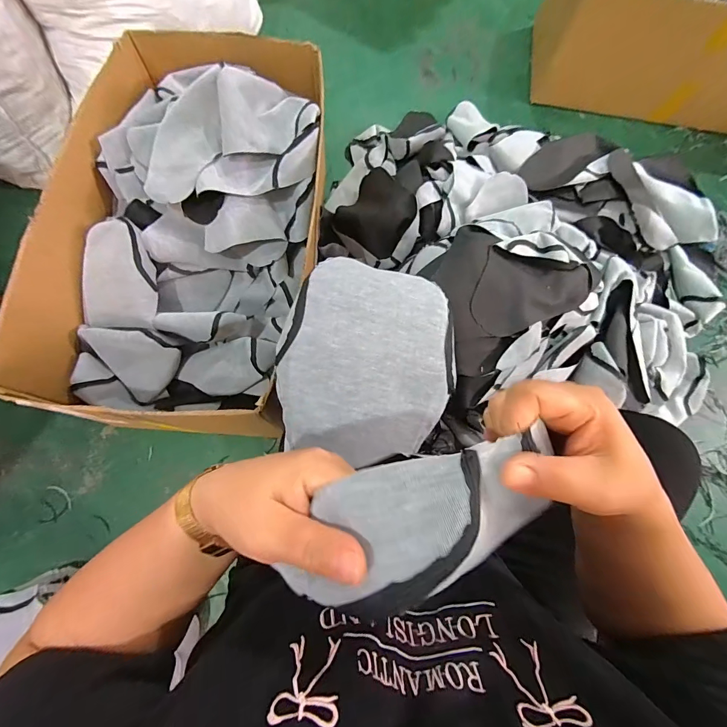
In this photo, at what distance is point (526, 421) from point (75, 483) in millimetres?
934

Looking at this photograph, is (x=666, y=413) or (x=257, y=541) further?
(x=666, y=413)

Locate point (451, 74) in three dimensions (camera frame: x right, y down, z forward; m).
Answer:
(0.282, -0.927, 1.154)

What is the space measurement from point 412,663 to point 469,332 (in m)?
0.54

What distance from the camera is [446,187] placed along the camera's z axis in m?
0.85

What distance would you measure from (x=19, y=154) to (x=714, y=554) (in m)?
1.92

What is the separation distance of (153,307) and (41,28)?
88.8 cm

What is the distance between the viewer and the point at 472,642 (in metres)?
0.23

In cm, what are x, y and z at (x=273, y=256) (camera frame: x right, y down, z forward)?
(-18.3, -21.7, 73.2)

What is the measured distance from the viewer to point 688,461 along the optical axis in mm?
428

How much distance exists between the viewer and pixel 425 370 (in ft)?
1.30

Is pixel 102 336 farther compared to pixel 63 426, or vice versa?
pixel 63 426

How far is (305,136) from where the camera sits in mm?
670

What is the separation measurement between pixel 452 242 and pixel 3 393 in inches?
30.08

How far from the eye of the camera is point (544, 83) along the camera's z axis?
1.10 metres

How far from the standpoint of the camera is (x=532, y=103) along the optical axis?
1155 mm

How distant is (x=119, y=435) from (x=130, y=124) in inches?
24.88

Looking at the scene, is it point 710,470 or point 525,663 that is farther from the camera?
point 710,470

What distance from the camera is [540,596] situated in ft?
1.33

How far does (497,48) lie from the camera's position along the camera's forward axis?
1.22 metres

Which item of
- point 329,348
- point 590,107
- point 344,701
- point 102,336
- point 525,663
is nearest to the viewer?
point 344,701

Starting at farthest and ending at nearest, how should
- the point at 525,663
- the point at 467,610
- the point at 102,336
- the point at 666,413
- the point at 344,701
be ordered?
the point at 666,413 > the point at 102,336 > the point at 467,610 > the point at 525,663 > the point at 344,701

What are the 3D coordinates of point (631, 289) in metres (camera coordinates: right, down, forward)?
(0.604, -0.167, 0.812)
